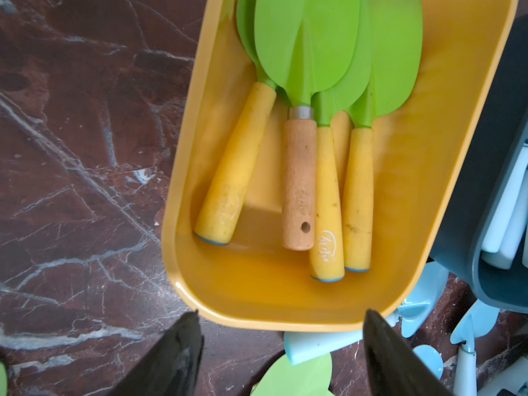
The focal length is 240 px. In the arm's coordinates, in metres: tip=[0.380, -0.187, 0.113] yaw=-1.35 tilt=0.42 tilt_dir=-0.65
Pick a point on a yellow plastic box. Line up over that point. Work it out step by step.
Yellow plastic box: pixel (247, 283)
Where the gripper would land: (240, 233)
Error right in the image ≈ -0.001 m
Error up in the image ≈ -0.020 m
Image right, in the arm's axes = (cos(yaw), sin(yaw)) = (cos(-1.35), sin(-1.35)) = (0.219, -0.976)
Image up, in the arm's axes = (-sin(yaw), cos(yaw)) = (0.976, 0.219)
Move = error right × image right + error up × image up = -0.001 × (0.219, -0.976) + (-0.020) × (0.976, 0.219) = (-0.020, -0.003) m
Target = tip + move = (0.380, -0.187) + (-0.020, -0.003) = (0.360, -0.190) m
Distance to move = √((-0.020)² + (-0.003)²) = 0.02022 m
Lined up before the move (within 0.02 m)? 0.02022 ≥ 0.02, so no
